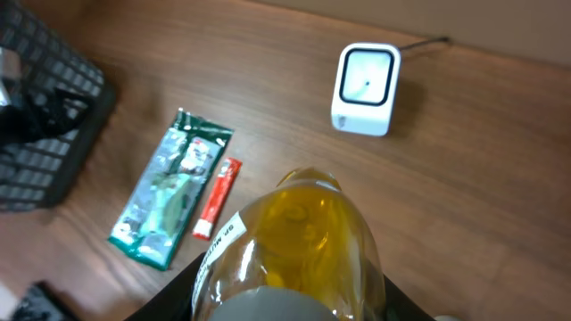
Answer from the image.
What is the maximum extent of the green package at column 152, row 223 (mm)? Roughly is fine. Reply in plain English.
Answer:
About 294 mm, I think.
